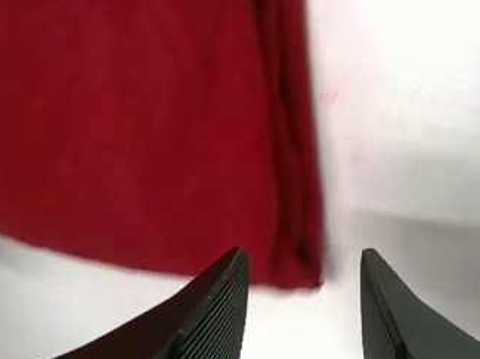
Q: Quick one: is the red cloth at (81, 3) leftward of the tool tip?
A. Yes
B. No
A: A
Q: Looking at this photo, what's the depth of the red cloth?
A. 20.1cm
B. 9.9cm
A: A
